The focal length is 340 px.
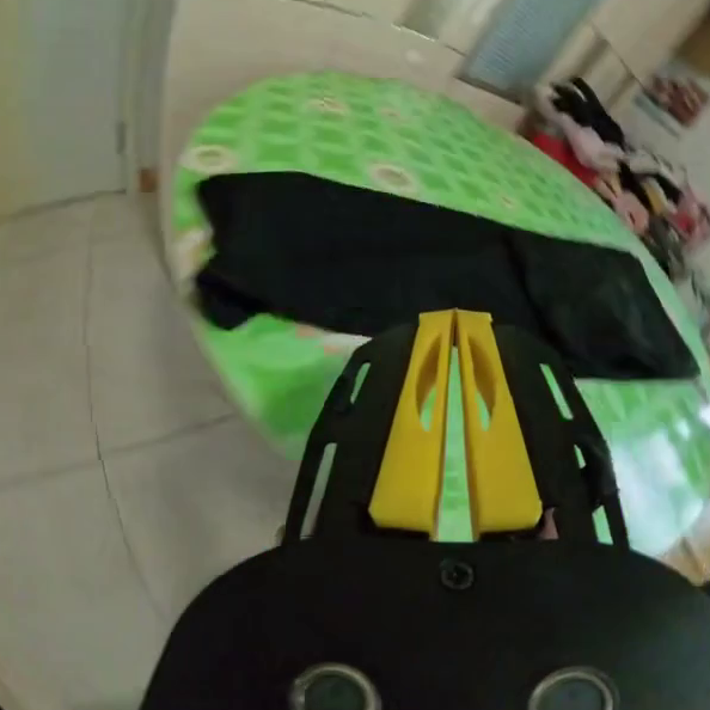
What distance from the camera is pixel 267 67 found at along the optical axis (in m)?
0.82

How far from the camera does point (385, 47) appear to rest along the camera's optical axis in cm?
86.4

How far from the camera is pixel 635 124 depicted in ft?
5.13

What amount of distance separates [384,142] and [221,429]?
1075 mm

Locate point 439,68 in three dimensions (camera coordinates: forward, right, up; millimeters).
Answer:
(993, 265, 1127)

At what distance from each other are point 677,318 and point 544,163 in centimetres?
67.8

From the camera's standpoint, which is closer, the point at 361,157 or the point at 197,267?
the point at 197,267

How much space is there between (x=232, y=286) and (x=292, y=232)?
0.339 ft

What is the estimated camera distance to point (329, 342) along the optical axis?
0.31 m

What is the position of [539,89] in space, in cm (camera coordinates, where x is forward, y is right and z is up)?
(115.0, 84.5, 133.0)

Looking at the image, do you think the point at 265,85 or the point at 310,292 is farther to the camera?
the point at 265,85

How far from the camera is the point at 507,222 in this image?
20.89 inches

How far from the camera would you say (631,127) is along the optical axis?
63.01 inches

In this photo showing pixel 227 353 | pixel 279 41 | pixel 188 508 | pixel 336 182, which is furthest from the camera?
pixel 188 508

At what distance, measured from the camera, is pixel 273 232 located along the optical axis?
350mm

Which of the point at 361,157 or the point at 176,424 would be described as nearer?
the point at 361,157

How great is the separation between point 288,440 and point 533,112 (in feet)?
6.29

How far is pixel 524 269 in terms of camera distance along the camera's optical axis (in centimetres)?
43.9

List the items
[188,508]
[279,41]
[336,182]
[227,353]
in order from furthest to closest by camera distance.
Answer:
[188,508], [279,41], [336,182], [227,353]

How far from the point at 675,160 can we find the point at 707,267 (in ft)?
2.85

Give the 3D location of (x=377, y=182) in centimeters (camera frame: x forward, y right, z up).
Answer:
(47.0, 2.4, 26.0)

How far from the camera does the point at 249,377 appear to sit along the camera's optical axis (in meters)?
0.28

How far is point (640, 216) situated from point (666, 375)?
1755 millimetres
